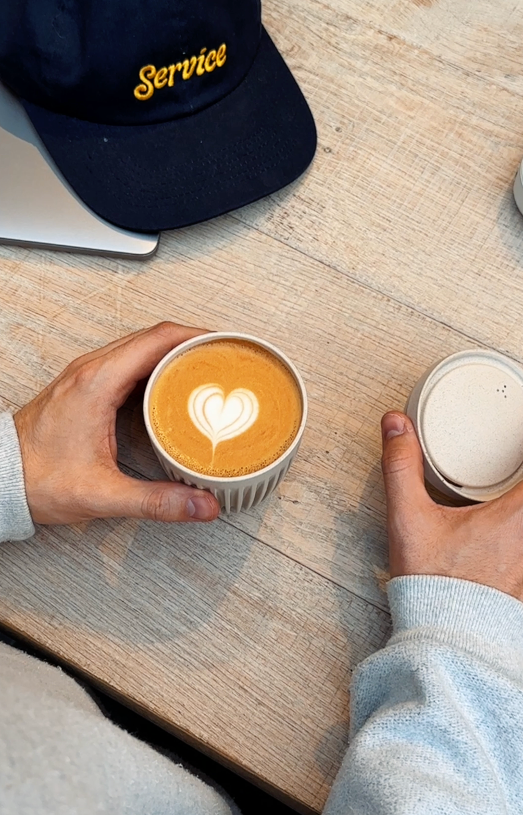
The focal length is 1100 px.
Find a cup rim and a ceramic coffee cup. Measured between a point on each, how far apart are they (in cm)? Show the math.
Cup rim: at (214, 339), depth ≈ 60.6 cm
Ceramic coffee cup: at (233, 485), depth ≈ 58.1 cm
Offset across the image ≈ 7.9 cm
Depth offset = 60.6 - 58.1 = 2.5 cm
Distance = sqrt(offset across the image^2 + depth offset^2) = sqrt(7.9^2 + 2.5^2) = 8.3 cm
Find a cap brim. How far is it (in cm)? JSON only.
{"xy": [188, 152], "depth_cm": 69.0}
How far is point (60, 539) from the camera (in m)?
0.651
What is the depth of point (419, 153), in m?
0.722
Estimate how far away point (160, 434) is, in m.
0.589
